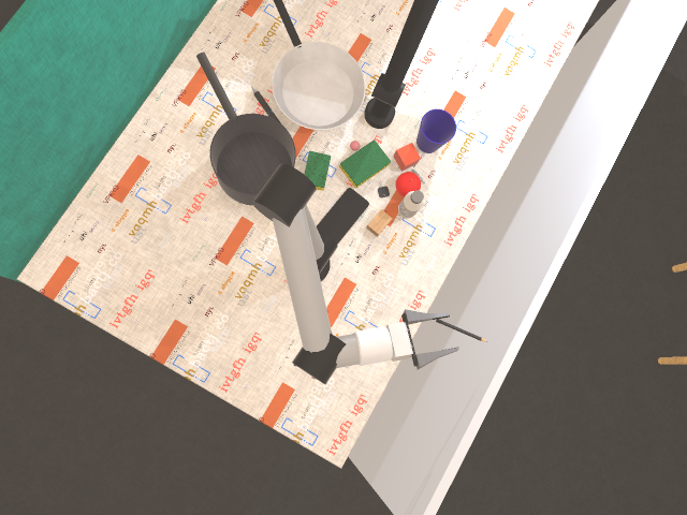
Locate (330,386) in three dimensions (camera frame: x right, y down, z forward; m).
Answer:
(-0.032, 0.314, 1.544)

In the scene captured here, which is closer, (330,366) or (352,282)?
(330,366)

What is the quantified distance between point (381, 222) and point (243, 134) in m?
0.418

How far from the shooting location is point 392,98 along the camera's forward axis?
59.17 inches

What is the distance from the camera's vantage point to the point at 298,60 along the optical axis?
1.669 meters

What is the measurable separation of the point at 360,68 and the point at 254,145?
338mm

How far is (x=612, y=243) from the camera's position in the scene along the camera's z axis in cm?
252.9

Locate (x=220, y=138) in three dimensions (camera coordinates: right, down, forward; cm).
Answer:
(-29.8, -28.8, 155.4)

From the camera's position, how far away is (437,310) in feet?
7.014

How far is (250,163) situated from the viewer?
5.300 feet

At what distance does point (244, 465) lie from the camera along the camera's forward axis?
7.373 ft

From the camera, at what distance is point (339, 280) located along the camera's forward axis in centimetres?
159.1

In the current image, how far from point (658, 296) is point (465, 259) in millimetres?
916

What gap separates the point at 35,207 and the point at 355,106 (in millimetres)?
800

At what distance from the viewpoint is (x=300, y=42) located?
1642 mm

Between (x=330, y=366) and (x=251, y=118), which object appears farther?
(x=251, y=118)

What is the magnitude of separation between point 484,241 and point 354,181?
614 millimetres

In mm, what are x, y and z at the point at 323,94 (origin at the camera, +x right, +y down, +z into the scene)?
(-52, -425, 1667)

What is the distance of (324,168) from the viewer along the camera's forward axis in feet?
5.264

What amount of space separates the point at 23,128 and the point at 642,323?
2.244m
